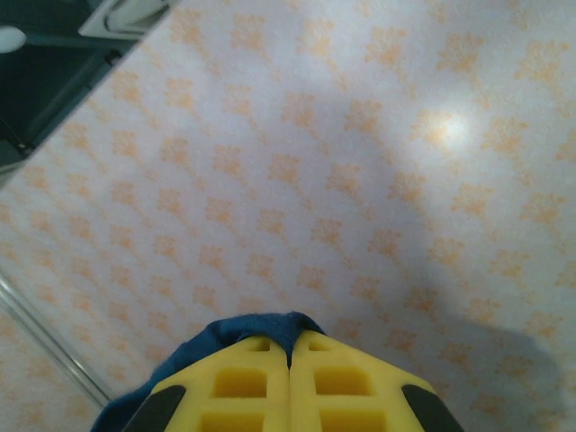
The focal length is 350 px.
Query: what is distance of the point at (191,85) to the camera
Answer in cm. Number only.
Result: 53.6
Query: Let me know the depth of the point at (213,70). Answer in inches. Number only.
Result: 20.4
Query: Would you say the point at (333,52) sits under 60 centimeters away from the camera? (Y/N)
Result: Y
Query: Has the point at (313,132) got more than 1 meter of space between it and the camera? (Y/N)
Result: N
